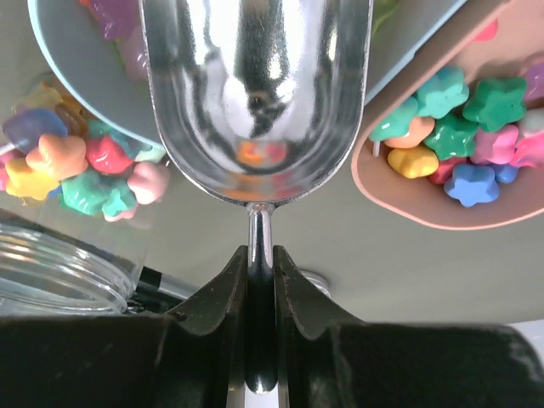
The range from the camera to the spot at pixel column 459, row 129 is 149 mm.
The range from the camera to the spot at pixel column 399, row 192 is 164 mm.
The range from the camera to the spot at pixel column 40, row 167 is 146 mm.
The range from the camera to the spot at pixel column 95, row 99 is 122 mm.
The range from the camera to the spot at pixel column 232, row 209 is 247 mm.
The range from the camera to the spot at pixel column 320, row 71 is 96 mm.
